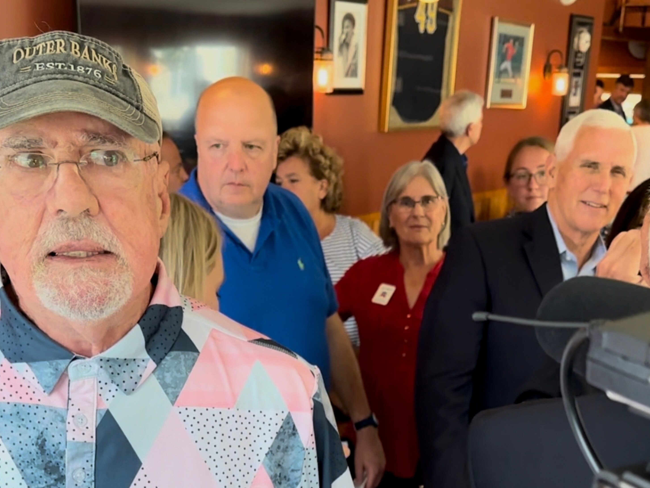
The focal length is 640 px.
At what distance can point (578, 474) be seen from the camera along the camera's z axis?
2.55ft

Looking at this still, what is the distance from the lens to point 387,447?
7.63ft

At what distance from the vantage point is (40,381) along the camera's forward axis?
83cm

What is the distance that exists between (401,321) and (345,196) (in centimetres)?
209

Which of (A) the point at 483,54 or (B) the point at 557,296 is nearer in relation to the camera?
(B) the point at 557,296

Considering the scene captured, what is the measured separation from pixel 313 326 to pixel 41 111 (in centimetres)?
118

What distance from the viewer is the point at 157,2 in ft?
8.85

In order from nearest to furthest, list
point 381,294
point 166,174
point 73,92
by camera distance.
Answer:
1. point 73,92
2. point 166,174
3. point 381,294

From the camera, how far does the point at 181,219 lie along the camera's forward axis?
1.40 metres

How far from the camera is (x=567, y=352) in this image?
38cm

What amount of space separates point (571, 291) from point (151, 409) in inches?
24.8

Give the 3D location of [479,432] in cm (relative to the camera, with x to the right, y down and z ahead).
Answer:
(21, 26, 88)

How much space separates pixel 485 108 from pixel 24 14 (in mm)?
4498

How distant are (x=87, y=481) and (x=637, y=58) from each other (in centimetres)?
1308

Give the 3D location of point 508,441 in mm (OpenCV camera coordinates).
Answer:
(245, 263, 849)

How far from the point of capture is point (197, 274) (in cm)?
134

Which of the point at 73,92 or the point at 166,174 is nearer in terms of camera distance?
the point at 73,92

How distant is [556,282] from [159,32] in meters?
2.01

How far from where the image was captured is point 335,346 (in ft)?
6.59

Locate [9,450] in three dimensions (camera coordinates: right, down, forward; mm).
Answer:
(-402, 263, 812)

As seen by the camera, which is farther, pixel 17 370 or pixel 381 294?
pixel 381 294

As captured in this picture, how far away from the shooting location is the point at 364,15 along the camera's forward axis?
422cm

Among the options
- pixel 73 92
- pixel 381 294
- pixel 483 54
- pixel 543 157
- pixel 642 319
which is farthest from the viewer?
pixel 483 54
